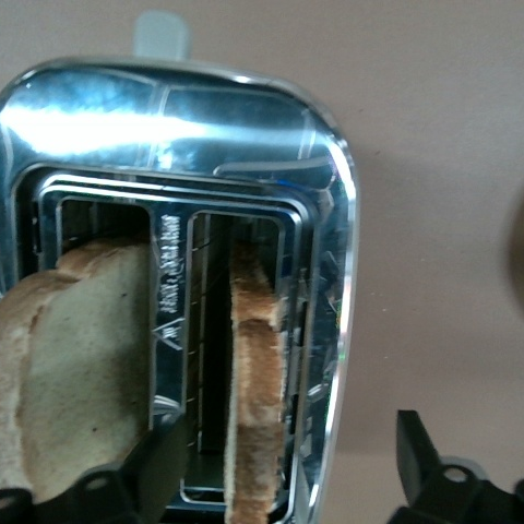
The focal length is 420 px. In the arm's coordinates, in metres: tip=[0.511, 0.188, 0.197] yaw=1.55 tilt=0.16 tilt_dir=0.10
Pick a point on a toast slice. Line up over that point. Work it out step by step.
Toast slice: at (255, 426)
Spot straight below the gripper: (294, 391)
Error right in the picture ≈ -0.011 m
Error up in the picture ≈ 0.013 m, after correcting for the viewing angle (in raw pixels, the point is below the landing spot)
Picture right, in the arm's axes = (cos(yaw), sin(yaw)) = (cos(1.55), sin(1.55)) = (0.021, 1.000)
Picture up, in the arm's axes = (-sin(yaw), cos(yaw)) = (-1.000, 0.021)
Move = error right × picture right + error up × picture up = -0.011 × (0.021, 1.000) + 0.013 × (-1.000, 0.021) = (-0.013, -0.011) m
Target = tip + move = (0.511, 0.188) + (-0.013, -0.011) = (0.498, 0.177) m
Distance to move = √((-0.013)² + (-0.011)²) = 0.017 m
Lined up already (within 0.02 m)? 0.017 < 0.02, so yes
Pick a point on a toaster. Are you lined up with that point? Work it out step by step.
Toaster: at (190, 157)
Spot straight below the gripper: (294, 391)
Error right in the picture ≈ -0.035 m
Error up in the picture ≈ 0.102 m
Picture right, in the arm's axes = (cos(yaw), sin(yaw)) = (cos(1.55), sin(1.55)) = (0.021, 1.000)
Picture up, in the arm's axes = (-sin(yaw), cos(yaw)) = (-1.000, 0.021)
Move = error right × picture right + error up × picture up = -0.035 × (0.021, 1.000) + 0.102 × (-1.000, 0.021) = (-0.103, -0.033) m
Target = tip + move = (0.511, 0.188) + (-0.103, -0.033) = (0.408, 0.155) m
Distance to move = √((-0.103)² + (-0.033)²) = 0.108 m
Lined up (within 0.02 m)? 0.108 ≥ 0.02, so no
